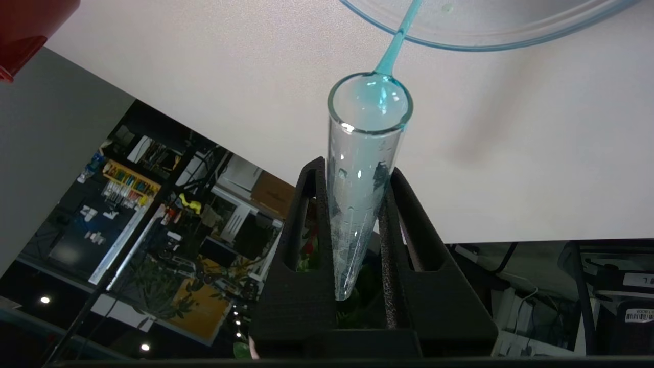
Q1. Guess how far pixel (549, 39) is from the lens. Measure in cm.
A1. 7.8 cm

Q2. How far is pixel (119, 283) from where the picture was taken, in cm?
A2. 325.5 cm

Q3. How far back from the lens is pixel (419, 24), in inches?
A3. 3.7 in

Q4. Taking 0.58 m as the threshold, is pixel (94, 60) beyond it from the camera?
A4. no

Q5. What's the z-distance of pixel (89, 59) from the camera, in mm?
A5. 388 mm

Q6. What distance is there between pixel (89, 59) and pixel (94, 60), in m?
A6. 0.012 m

